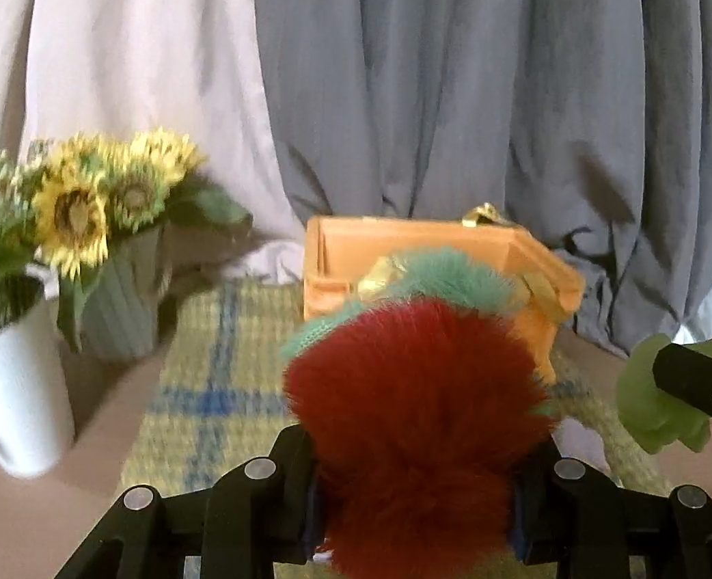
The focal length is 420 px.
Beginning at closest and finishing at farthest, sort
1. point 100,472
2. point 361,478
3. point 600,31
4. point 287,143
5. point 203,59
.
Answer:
point 361,478, point 100,472, point 600,31, point 203,59, point 287,143

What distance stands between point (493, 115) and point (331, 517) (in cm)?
51.6

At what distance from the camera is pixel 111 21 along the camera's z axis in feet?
1.34

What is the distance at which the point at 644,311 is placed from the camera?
1.641 ft

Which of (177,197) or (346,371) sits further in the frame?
(177,197)

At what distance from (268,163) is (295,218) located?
0.10 metres

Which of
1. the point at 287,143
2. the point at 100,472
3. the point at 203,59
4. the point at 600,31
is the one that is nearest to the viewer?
the point at 100,472

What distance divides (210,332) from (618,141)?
1.930 feet

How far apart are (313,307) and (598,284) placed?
47.5 centimetres

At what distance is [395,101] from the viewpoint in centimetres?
49.7

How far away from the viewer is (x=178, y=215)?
53.1cm

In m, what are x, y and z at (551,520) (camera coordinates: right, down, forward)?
(0.035, 0.043, 0.063)

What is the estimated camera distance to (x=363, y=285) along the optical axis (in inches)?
14.28

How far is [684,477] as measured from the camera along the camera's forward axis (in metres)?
0.31

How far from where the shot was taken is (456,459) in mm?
78

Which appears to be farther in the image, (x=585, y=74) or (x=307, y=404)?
(x=585, y=74)

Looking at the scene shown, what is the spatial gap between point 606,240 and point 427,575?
2.053 feet

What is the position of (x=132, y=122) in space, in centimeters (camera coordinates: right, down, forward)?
(-31.7, -22.6, 49.2)

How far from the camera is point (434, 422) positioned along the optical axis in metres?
0.08

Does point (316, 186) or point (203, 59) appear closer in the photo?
point (203, 59)

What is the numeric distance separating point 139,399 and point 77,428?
0.08 metres

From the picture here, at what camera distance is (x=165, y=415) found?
385 mm

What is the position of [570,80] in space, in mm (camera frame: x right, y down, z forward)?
(272, -275, 445)
